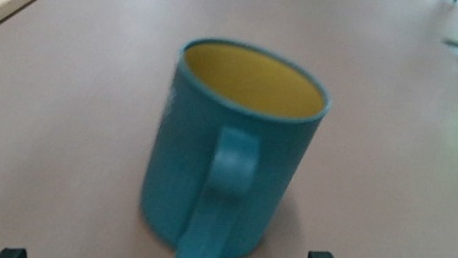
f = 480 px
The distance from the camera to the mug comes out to 203 mm.
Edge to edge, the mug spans 71 mm.
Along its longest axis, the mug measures 119 mm.
